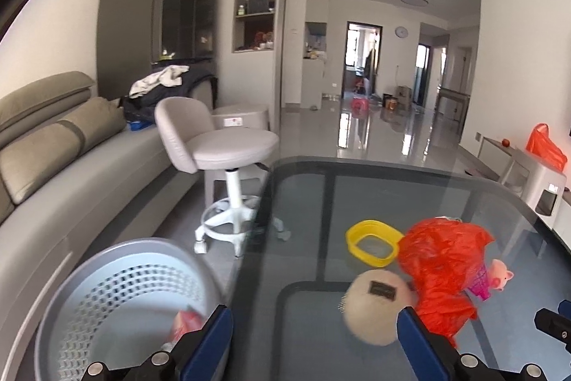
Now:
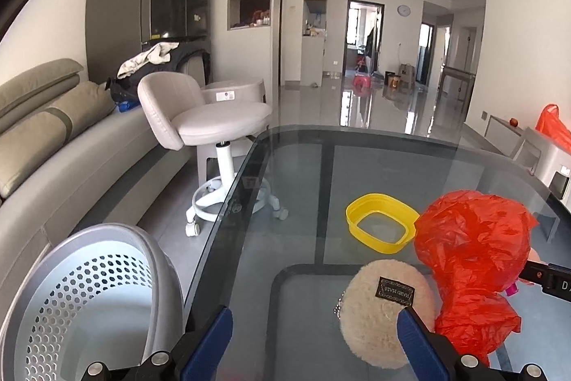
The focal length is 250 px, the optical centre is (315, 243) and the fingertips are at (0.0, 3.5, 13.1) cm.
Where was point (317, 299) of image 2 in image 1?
[319, 312]
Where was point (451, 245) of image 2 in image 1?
[424, 258]
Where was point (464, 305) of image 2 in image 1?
[432, 299]
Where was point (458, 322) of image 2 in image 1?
[427, 312]
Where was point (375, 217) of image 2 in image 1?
[370, 239]
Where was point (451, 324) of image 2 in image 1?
[422, 313]
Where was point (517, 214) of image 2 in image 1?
[472, 234]
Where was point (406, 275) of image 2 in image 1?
[391, 279]
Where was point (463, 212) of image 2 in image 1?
[431, 234]
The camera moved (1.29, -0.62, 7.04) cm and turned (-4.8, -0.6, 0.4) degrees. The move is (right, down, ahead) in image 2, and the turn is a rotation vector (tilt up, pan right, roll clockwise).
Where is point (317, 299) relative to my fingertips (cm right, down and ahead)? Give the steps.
Match in image 1: (319, 312)
Lens distortion: small
Corrected for the turn = (319, 312) rotated by (4.8, 0.6, -0.4) degrees = (322, 290)
Shift in y = 290 − 299 = -9 px, too small to triangulate
Estimated depth ≈ 20.2 cm
Right of the camera = (x − centre x) × depth ÷ focal length = (317 − 315) × 20.2 ÷ 250 = 0.2 cm
Down from the camera = (y − centre y) × depth ÷ focal length = (299 − 243) × 20.2 ÷ 250 = 4.5 cm
Offset = (right, down, depth) − fingertips = (0.2, 4.5, 20.2) − (0.0, 3.5, 13.1) = (0.2, 1.0, 7.1) cm
Would closing now pinch that exact spot? no
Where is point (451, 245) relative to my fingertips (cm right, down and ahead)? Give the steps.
Match in image 1: (424, 258)
Lens distortion: too large to triangulate
Estimated depth ≈ 15.4 cm
Right of the camera ≈ 9.4 cm
Down from the camera ≈ 0.2 cm
Offset = (right, down, depth) − fingertips = (9.4, 0.2, 15.4) − (0.0, 3.5, 13.1) = (9.4, -3.3, 2.3) cm
Would closing now pinch that exact spot? no
